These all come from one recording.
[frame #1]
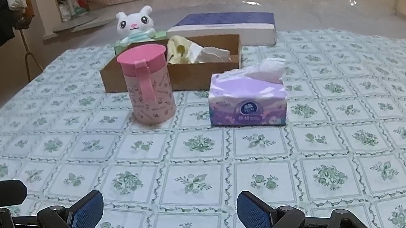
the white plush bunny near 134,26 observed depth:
0.782 metres.
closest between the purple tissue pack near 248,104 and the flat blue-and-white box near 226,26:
The purple tissue pack.
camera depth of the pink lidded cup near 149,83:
0.442 metres.
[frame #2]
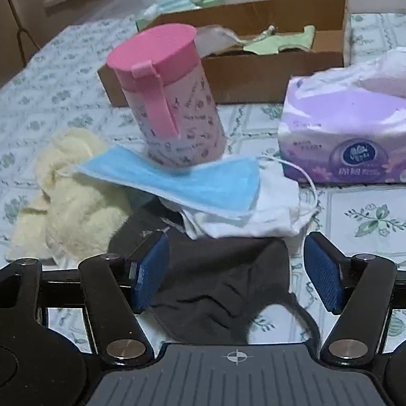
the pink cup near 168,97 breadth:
0.082 metres.
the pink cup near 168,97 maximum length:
0.151 metres.
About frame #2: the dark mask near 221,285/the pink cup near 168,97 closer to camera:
The dark mask.
